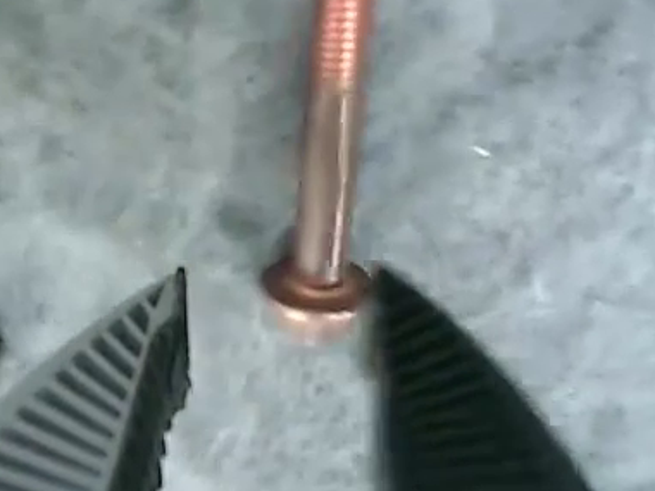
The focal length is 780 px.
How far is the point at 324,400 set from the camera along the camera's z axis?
163 mm

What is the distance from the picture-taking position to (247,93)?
126 millimetres

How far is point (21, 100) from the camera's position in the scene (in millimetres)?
123

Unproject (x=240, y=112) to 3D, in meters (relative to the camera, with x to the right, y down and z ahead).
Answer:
(-0.014, -0.022, 0.128)

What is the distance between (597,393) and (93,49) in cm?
12.2

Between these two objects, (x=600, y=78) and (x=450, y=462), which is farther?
(x=600, y=78)

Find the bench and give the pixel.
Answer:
(652, 135)

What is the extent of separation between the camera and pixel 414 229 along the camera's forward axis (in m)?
0.14

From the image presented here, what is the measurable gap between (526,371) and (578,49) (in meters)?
0.07

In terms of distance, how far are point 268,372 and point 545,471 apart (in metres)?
0.08

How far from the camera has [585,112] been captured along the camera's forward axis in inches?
5.27

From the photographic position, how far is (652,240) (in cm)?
14.9

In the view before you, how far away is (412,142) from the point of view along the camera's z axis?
134 millimetres

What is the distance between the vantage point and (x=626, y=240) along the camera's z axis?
0.15 meters

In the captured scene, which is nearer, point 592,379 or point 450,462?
point 450,462

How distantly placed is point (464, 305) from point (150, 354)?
0.221 ft

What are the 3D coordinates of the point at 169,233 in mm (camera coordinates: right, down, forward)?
(-29, -2, 139)

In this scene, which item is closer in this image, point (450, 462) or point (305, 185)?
point (450, 462)
